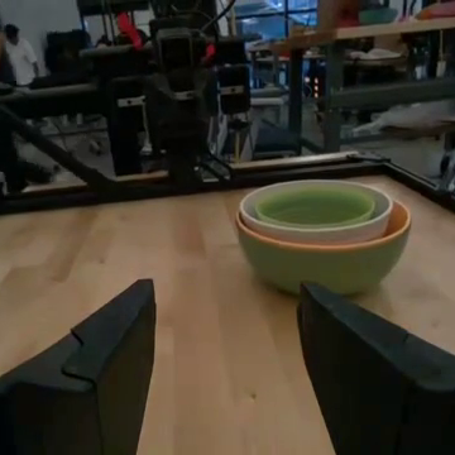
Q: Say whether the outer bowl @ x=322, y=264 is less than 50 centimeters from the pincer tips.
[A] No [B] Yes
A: [B] Yes
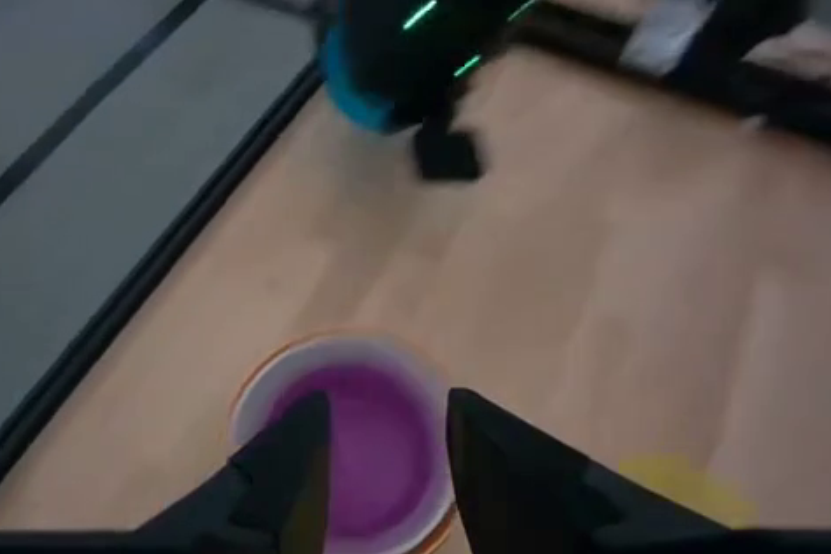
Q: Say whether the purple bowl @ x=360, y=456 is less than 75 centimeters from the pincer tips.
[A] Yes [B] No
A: [A] Yes
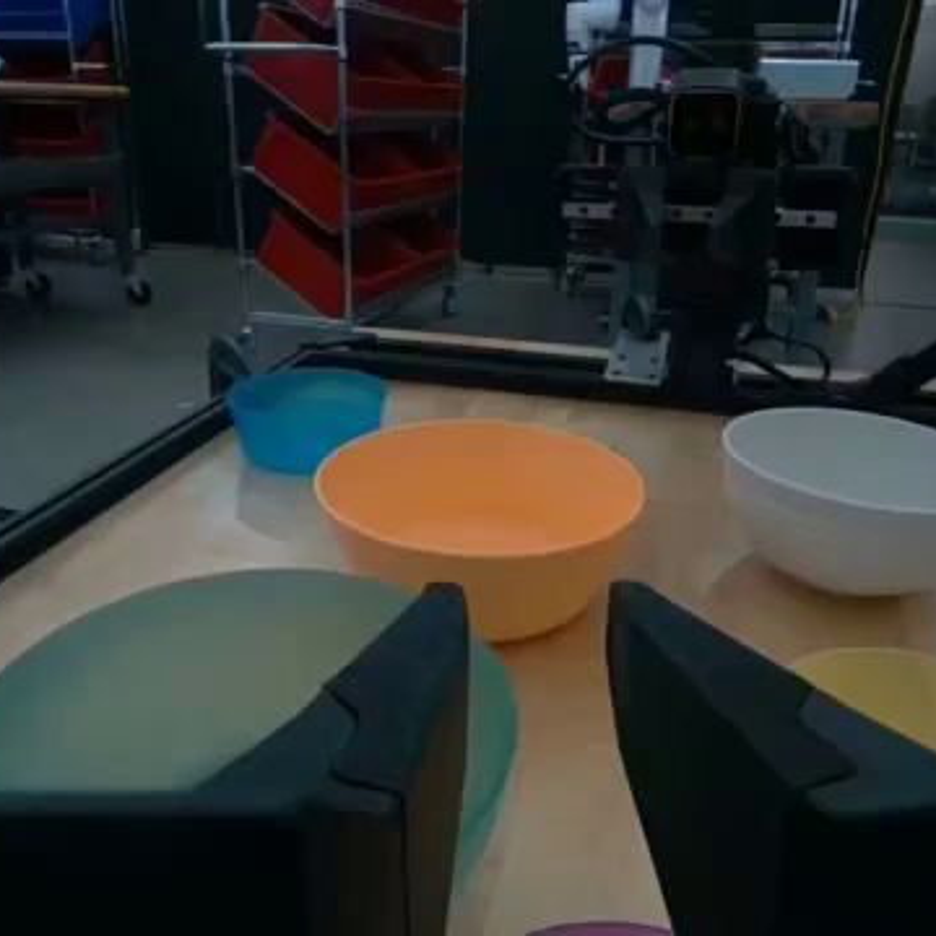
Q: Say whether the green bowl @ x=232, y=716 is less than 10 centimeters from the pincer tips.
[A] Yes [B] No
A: [B] No
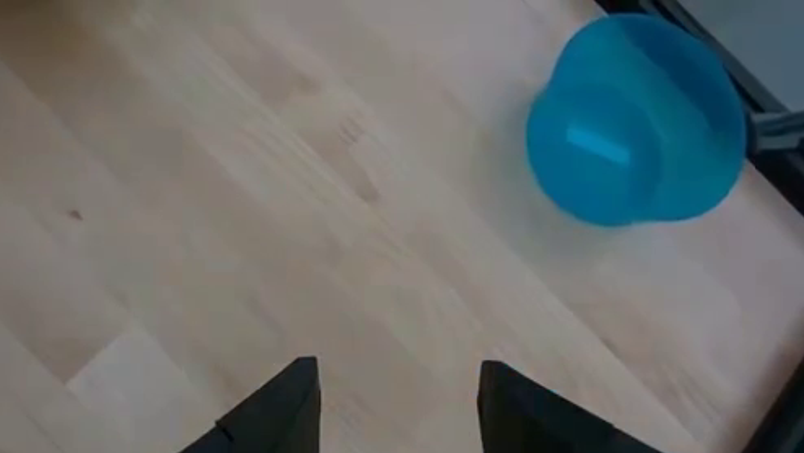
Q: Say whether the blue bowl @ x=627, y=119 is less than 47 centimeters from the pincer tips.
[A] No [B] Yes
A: [B] Yes
